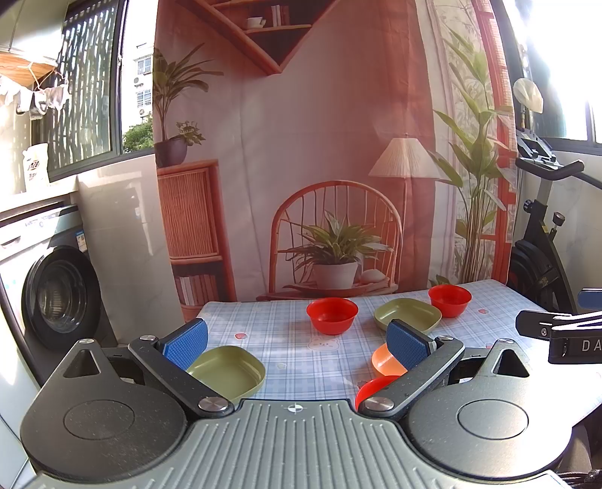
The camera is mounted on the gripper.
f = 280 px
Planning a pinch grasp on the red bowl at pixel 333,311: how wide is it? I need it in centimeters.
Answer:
10.6cm
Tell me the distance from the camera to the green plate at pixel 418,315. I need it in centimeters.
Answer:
63.1cm
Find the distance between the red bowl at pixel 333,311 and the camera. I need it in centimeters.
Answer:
67.5cm
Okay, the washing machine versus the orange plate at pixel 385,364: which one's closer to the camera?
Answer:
the orange plate
